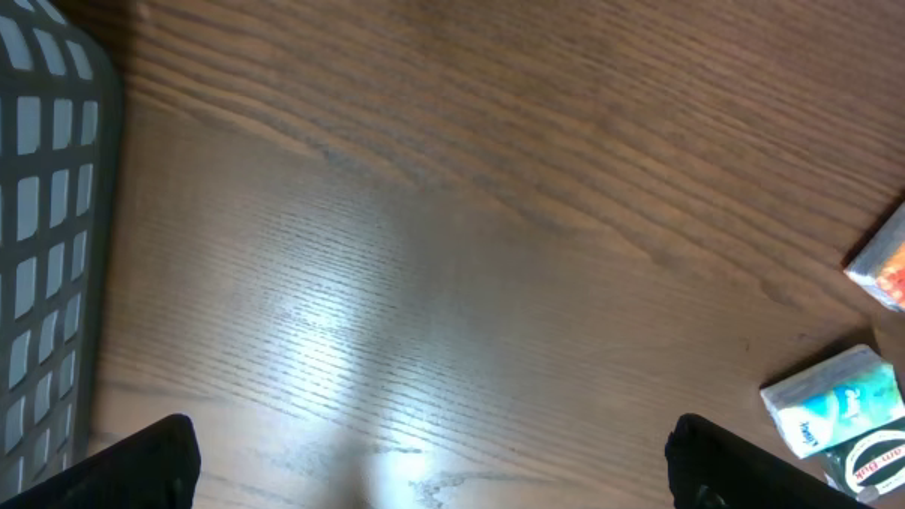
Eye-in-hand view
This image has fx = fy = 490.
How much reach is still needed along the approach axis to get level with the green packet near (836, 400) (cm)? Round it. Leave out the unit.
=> 18
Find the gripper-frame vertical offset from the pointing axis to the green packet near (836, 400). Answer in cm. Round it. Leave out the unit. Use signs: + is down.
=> 15
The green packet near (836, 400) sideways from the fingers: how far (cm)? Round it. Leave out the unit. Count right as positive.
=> 28
